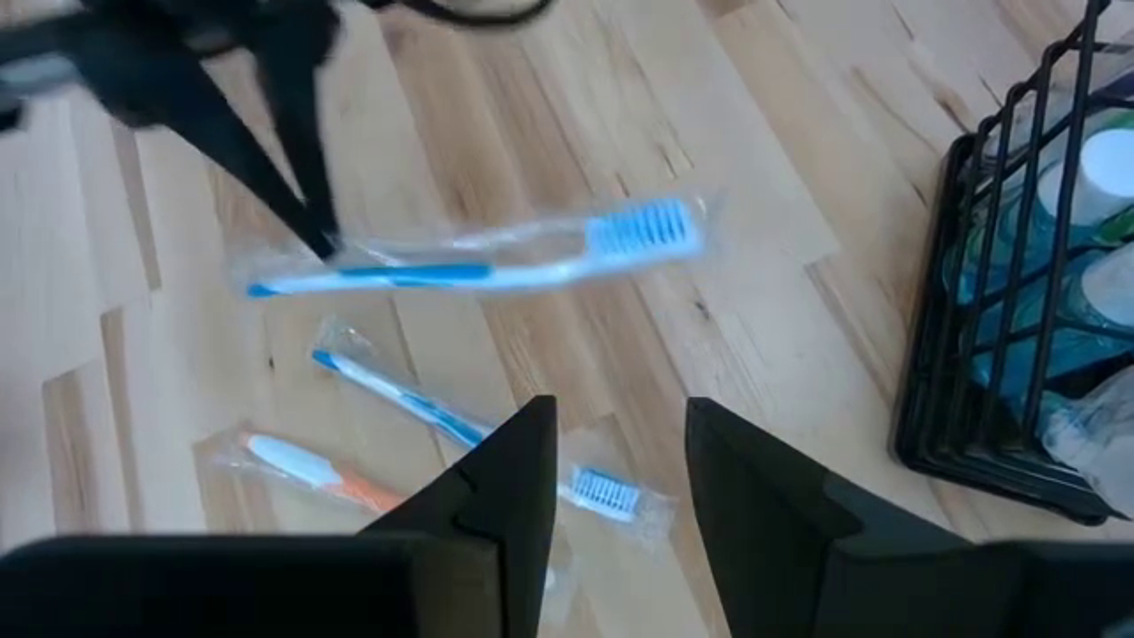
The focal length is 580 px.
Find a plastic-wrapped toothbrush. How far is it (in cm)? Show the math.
Location: (560, 250)
Opposite edges: (255, 297), (702, 228)
Apparent span = sqrt((702 - 255)^2 + (297 - 228)^2) = 452 px
Physical span ≈ 25.1 cm
Depth = focal length * physical span / apparent span = 580 * 25.1 / 452 = 32.2 cm
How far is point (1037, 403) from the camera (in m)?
0.16
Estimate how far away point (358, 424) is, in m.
0.30
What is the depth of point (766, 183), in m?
0.29
